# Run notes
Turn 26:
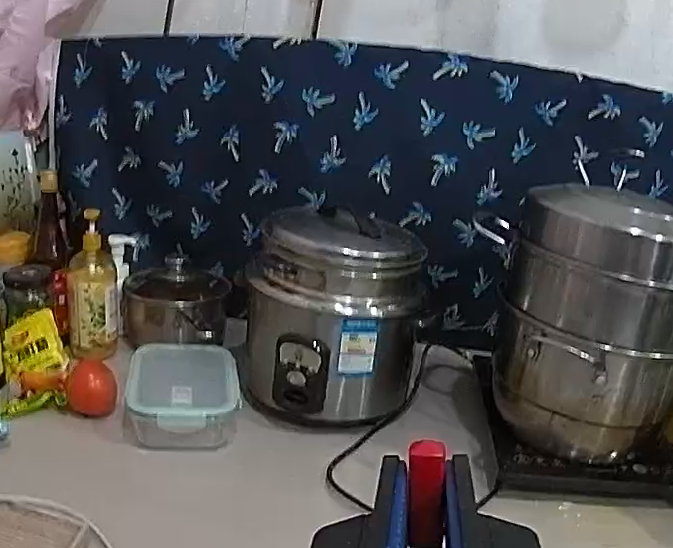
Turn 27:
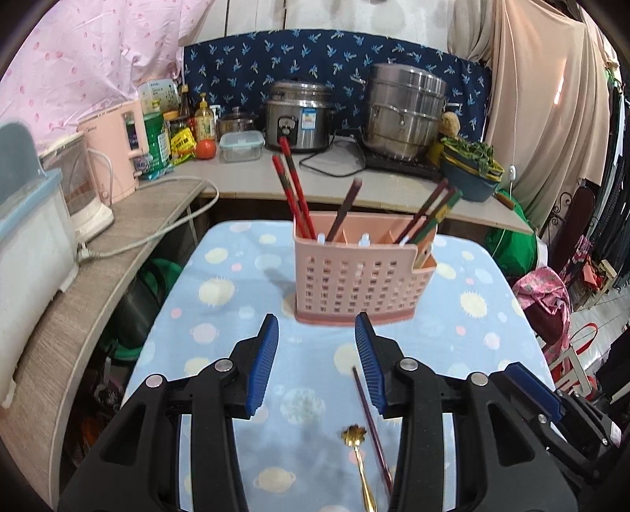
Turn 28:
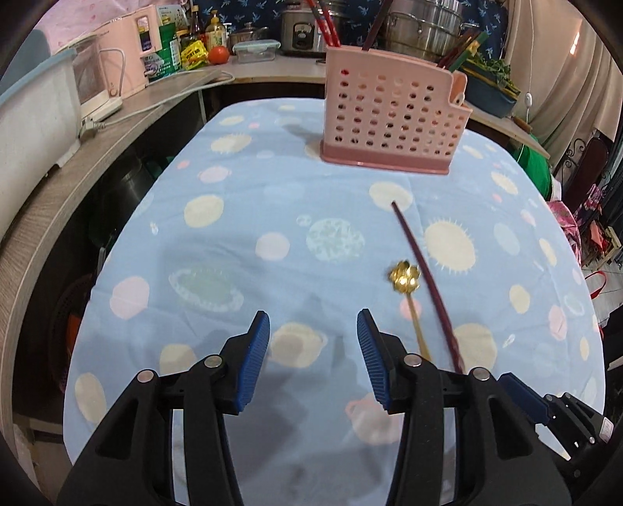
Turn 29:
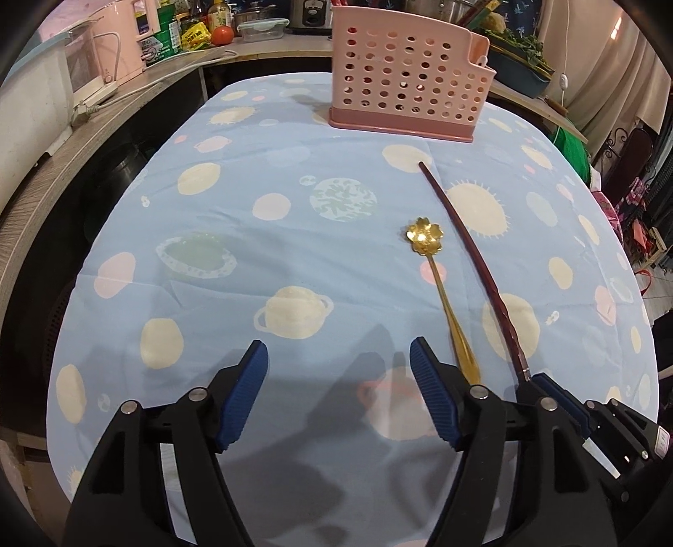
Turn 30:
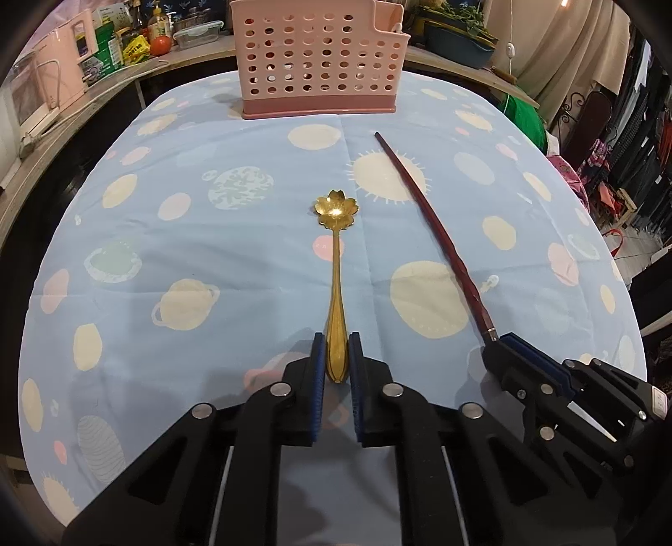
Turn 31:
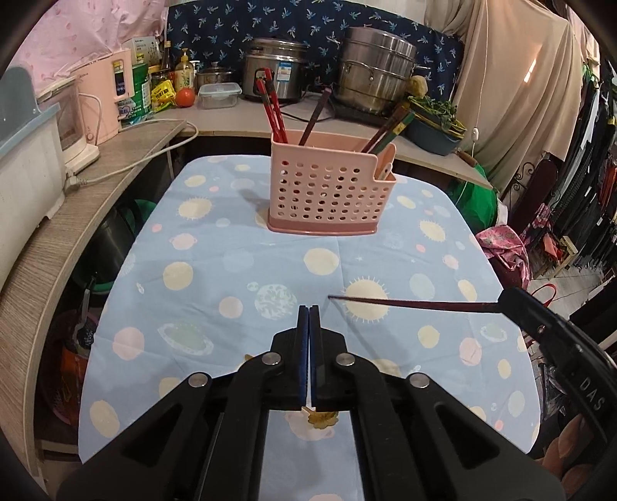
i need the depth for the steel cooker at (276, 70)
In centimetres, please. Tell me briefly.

The depth is 64.1 cm.

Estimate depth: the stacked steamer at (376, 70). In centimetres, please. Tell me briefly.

57.6 cm or so.

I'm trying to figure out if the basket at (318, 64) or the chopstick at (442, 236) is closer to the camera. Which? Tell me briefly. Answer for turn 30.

The chopstick is closest.

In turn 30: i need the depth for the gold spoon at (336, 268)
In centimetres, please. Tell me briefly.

Roughly 15.1 cm.

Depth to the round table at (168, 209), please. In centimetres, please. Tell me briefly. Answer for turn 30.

Roughly 16.6 cm.

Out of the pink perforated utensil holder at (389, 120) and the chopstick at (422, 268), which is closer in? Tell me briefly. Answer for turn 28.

The chopstick is nearer the lens.

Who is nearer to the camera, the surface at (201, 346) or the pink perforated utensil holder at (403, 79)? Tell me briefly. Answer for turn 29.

The closer one is the surface at (201, 346).

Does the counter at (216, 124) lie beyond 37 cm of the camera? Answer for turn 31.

yes

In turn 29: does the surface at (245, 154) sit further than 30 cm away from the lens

no

